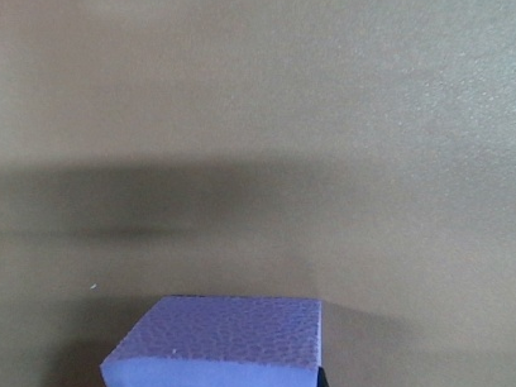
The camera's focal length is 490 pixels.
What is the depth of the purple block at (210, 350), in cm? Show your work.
Actual size ≈ 5.7 cm
Edge pixels: (117, 346), (319, 356)
Size in the image = sqrt((319 - 117)^2 + (356 - 346)^2) = 202 px
Depth = focal length * actual size / size in the image = 490 * 5.7 / 202 = 13.8 cm
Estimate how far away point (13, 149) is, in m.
0.195
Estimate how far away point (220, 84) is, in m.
0.175
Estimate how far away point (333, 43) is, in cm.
16.7
